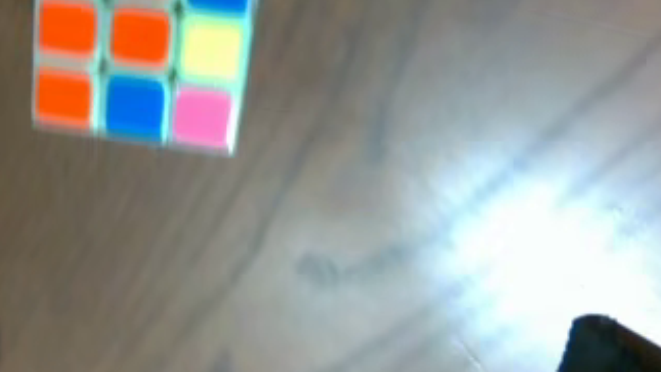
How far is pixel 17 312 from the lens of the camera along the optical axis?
0.876 ft

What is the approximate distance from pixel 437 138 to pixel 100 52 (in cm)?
12.3

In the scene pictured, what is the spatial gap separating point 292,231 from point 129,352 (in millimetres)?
88

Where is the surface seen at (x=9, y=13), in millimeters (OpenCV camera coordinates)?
(-109, -58, 213)

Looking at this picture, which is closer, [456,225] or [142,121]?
[142,121]

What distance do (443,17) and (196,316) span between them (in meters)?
0.149

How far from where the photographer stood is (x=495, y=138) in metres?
0.243

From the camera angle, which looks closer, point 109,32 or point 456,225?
point 109,32

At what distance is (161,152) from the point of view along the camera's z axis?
0.784 ft

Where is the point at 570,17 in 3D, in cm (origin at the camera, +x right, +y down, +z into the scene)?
(7.7, -5.5, 22.5)

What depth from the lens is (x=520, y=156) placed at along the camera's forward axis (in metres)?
0.247

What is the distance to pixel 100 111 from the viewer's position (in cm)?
17.4

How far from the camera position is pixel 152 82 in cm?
17.1

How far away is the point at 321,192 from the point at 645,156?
0.113 m

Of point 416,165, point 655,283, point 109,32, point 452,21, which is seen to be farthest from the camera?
point 655,283

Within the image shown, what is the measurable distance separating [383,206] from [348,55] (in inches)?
2.32

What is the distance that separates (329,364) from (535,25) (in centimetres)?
15.3

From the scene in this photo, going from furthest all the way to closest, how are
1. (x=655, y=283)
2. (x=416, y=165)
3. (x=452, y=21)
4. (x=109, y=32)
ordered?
1. (x=655, y=283)
2. (x=416, y=165)
3. (x=452, y=21)
4. (x=109, y=32)

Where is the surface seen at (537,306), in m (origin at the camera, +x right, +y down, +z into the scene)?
(0.077, 0.045, 0.275)

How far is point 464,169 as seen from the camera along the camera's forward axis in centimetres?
24.8

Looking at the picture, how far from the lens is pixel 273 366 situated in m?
0.284

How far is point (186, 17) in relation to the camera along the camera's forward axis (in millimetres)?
163

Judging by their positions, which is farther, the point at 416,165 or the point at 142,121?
the point at 416,165
